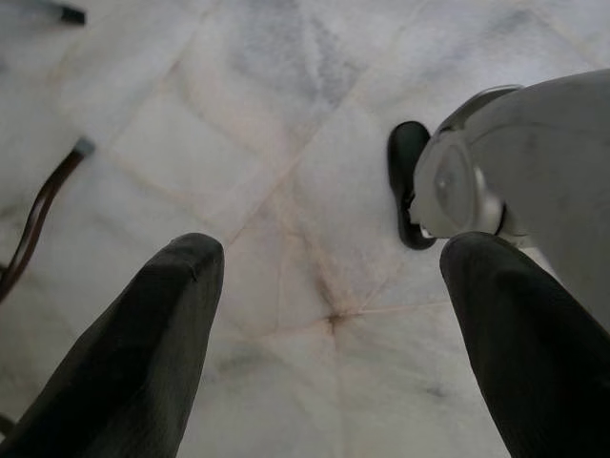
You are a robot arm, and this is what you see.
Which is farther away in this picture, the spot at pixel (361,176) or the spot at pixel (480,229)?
The spot at pixel (361,176).
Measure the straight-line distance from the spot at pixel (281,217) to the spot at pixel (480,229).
426 millimeters.
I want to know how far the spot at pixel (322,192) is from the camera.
612 millimeters.
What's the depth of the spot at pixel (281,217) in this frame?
627 millimeters.
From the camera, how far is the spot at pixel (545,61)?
542 millimeters.
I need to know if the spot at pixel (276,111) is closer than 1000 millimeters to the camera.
Yes.
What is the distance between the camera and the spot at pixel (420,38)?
556 millimeters.
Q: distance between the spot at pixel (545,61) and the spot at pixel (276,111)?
391 millimeters.
